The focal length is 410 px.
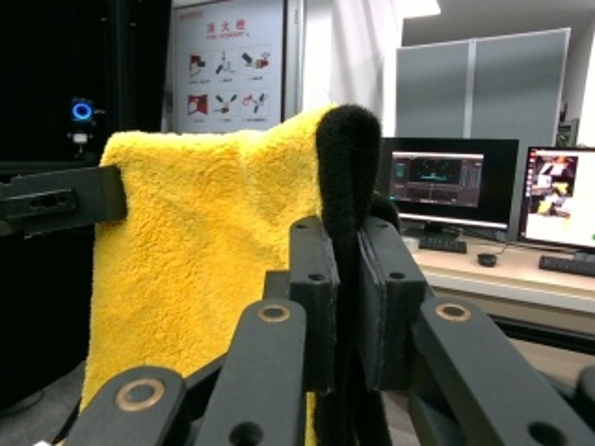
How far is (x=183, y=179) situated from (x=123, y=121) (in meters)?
1.489

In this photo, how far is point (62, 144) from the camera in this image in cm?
145.1

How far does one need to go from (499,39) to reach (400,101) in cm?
47.5

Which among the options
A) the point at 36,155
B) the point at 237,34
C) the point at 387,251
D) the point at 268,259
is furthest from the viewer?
the point at 237,34

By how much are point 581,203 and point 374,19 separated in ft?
3.651

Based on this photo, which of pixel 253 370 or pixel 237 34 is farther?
pixel 237 34

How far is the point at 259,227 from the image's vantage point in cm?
15.7

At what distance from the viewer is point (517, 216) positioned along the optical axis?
5.088 ft

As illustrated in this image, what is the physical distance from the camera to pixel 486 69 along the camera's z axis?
1.718m

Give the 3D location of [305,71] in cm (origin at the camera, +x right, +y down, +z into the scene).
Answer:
(3.0, -54.6, 145.3)

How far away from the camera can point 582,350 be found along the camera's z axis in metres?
0.882

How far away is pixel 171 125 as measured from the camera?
174.4 cm

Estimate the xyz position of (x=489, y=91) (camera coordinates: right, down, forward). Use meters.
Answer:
(0.830, -0.566, 1.724)

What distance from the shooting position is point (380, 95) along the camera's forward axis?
6.344 ft

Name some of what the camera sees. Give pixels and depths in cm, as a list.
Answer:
- yellow towel (198, 251): 17.1 cm

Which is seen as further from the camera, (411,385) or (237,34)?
(237,34)

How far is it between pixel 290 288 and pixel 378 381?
25 mm

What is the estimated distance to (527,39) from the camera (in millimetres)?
1611
